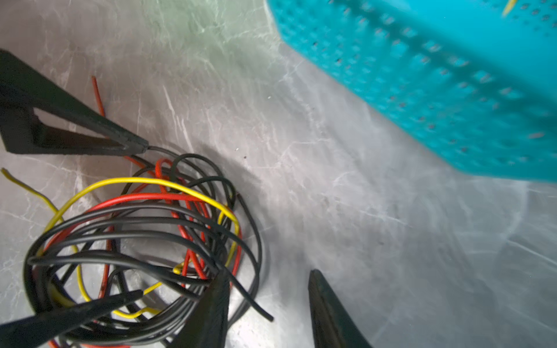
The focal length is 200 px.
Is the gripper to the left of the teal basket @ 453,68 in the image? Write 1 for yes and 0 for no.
1
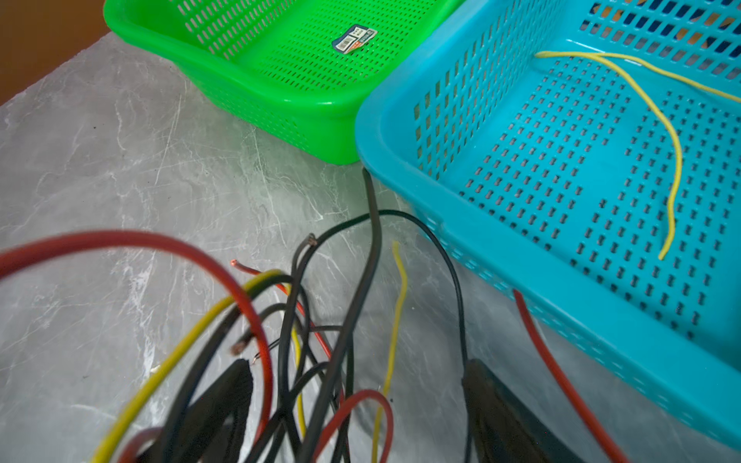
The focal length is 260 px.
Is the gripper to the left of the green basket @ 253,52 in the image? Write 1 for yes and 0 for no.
0
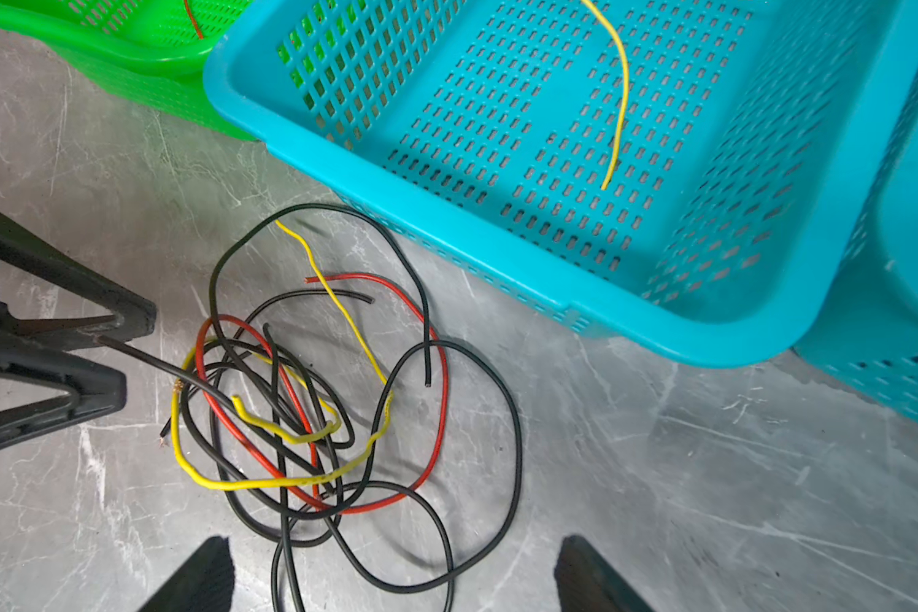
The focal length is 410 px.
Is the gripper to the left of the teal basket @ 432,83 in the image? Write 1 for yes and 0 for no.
1
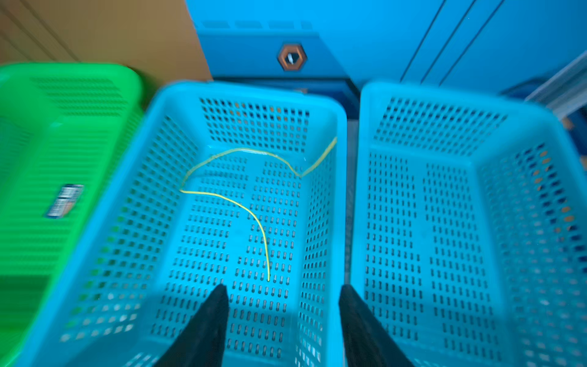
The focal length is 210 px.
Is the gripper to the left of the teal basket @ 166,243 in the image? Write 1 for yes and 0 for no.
0
